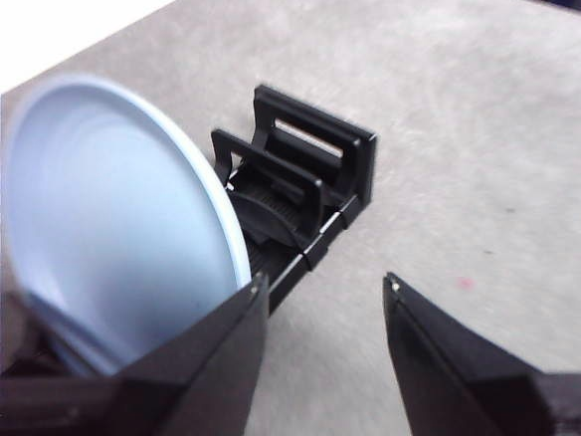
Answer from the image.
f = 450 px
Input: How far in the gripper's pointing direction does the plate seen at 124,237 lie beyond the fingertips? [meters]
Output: 0.119 m
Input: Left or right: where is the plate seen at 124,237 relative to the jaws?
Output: Left
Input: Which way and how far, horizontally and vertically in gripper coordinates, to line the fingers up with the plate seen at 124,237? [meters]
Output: Left 0.114 m, down 0.040 m
